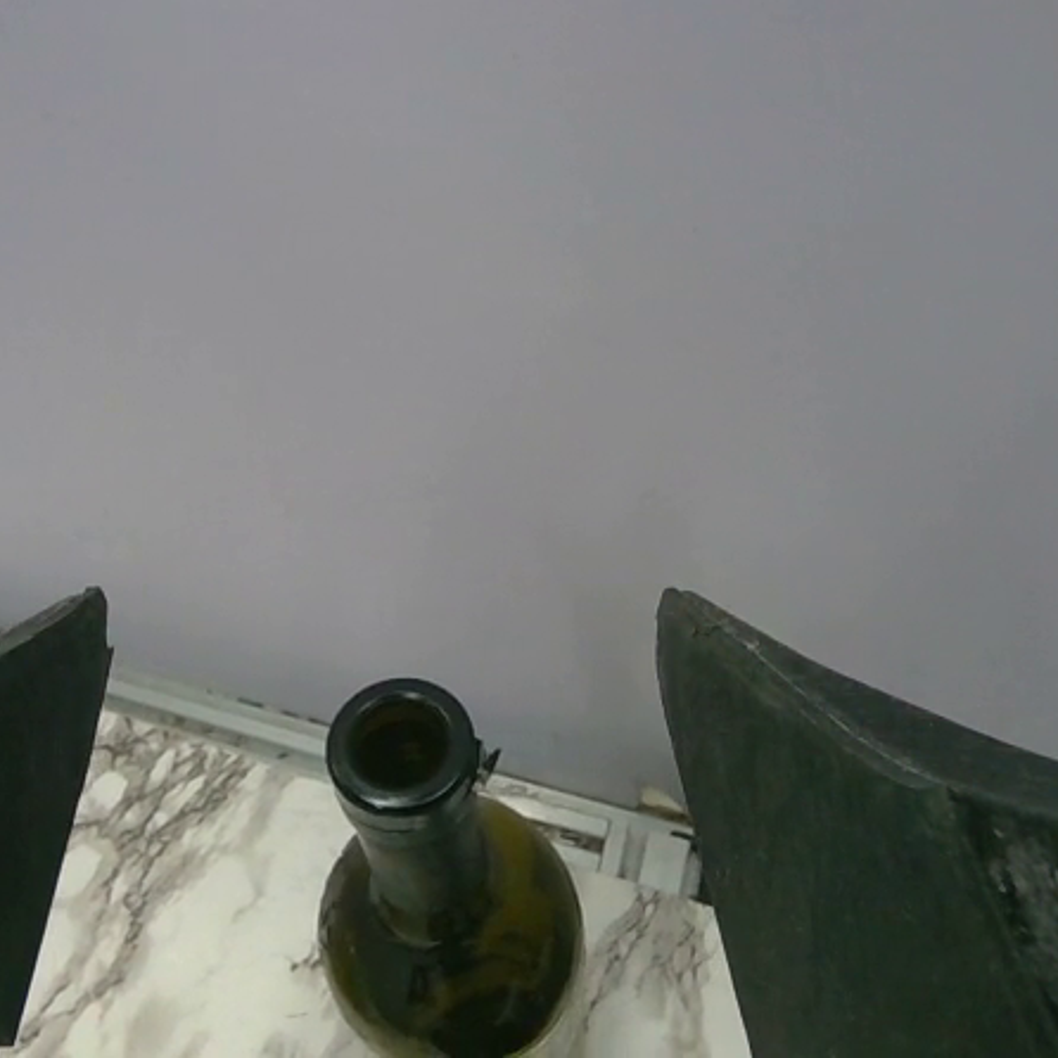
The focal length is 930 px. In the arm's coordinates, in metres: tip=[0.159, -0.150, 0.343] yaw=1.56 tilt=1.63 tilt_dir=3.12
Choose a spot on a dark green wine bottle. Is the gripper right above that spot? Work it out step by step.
Dark green wine bottle: pixel (451, 914)
Where the gripper would land: (415, 733)
Offset right in the picture: about -0.001 m
Offset up in the picture: about -0.013 m
Picture right, in the arm's axes = (cos(yaw), sin(yaw)) = (cos(1.56), sin(1.56)) = (0.011, 1.000)
Picture up, in the arm's axes = (-sin(yaw), cos(yaw)) = (-1.000, 0.011)
Move = offset right * picture right + offset up * picture up = -0.001 * (0.011, 1.000) + (-0.013) * (-1.000, 0.011) = (0.013, -0.001) m
Goal = tip + move = (0.159, -0.150) + (0.013, -0.001) = (0.172, -0.151) m
Distance to move = sqrt(0.013^2 + (-0.001)^2) = 0.013 m
Lined up (within 0.02 m)? 0.013 < 0.02, so yes
